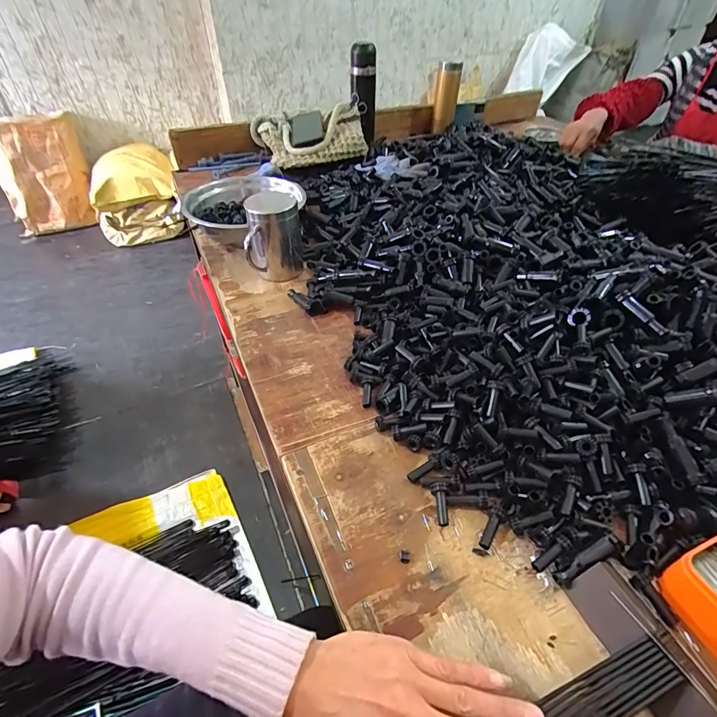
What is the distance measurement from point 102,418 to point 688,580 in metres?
1.541

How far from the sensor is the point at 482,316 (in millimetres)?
509

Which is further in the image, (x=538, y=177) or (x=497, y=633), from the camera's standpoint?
(x=538, y=177)

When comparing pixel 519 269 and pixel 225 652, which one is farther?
pixel 519 269

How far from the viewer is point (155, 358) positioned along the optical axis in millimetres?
1585

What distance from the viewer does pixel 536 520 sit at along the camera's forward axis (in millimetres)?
379

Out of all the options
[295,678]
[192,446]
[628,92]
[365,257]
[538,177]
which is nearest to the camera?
[295,678]

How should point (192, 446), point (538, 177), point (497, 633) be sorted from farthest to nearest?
1. point (192, 446)
2. point (538, 177)
3. point (497, 633)

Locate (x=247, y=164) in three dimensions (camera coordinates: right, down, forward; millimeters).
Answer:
(-283, -494, 1060)

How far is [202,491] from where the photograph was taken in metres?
1.183

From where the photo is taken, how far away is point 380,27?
2261 millimetres

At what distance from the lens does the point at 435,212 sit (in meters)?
0.716

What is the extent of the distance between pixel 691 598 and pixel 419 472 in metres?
0.232

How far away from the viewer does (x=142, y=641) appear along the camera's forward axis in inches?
11.91

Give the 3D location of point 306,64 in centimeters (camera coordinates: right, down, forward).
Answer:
(-28.5, -160.1, 227.0)

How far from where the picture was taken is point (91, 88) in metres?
2.166

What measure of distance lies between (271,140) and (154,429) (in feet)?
3.154

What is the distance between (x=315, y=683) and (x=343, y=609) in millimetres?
57

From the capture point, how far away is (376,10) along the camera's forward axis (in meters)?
2.239

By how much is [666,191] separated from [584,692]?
745 millimetres

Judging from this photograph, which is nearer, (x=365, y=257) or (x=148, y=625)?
(x=148, y=625)

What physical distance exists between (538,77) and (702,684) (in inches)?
111.75

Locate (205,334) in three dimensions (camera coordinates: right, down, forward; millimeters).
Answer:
(-611, -95, 1662)
